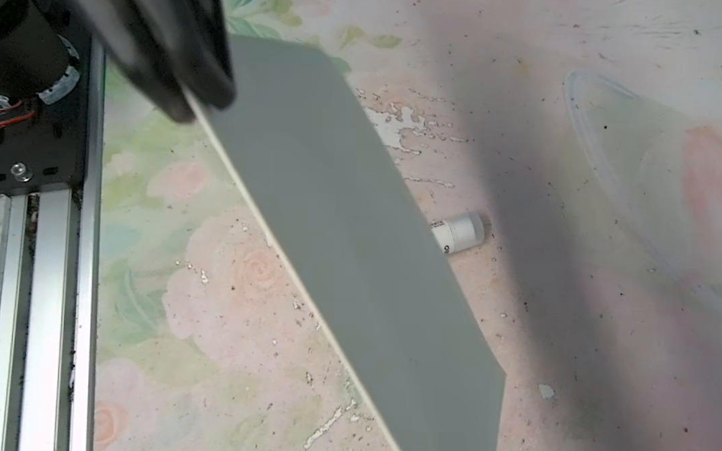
From the camera's viewpoint, is the point at (49, 238) closer in than the point at (334, 13)? (yes/no)

yes

Guess how far the small white tube at (460, 230) is from the lens. In m, please. Tell me briefly.

Close to 0.344 m.

Find the distance between the point at (674, 363) and the camera. In m, please. Answer in a sentence.

The depth is 0.316 m.

i need the depth for the point at (416, 190)
In m, please. Answer in a sentence.

The point at (416, 190) sits about 0.385 m away.

Which one's nearer, the point at (623, 427) or the point at (96, 106)? Answer in a sentence.

The point at (623, 427) is nearer.

How far from the camera would you say the point at (528, 166) is, in m? Tell me briefly.

0.391 m or so.

